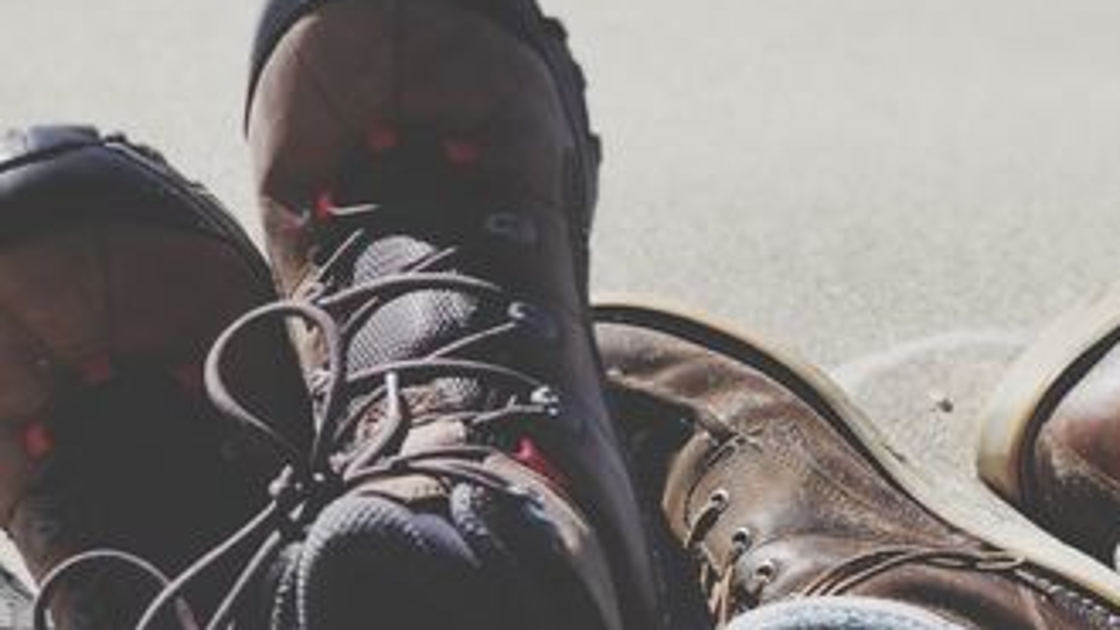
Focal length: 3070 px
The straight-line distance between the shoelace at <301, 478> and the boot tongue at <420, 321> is 0.142 m.
